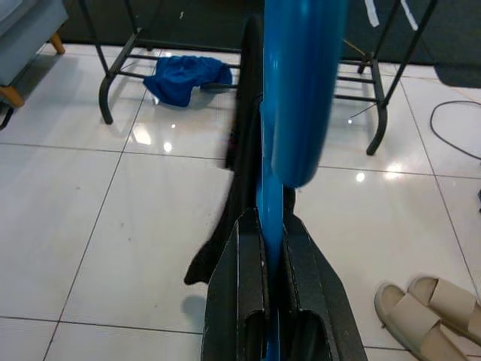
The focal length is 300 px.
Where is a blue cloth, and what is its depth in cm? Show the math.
Position in the image: (177, 73)
Edges: (187, 56), (187, 104)
Span in pixels = 104 − 56 = 48 px
True span ≈ 16.7 cm
Depth = focal length × true span / span in pixels = 300 × 16.7 / 48 = 104.4 cm
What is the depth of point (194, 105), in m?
1.218
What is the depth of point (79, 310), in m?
0.770
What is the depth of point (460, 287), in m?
0.848
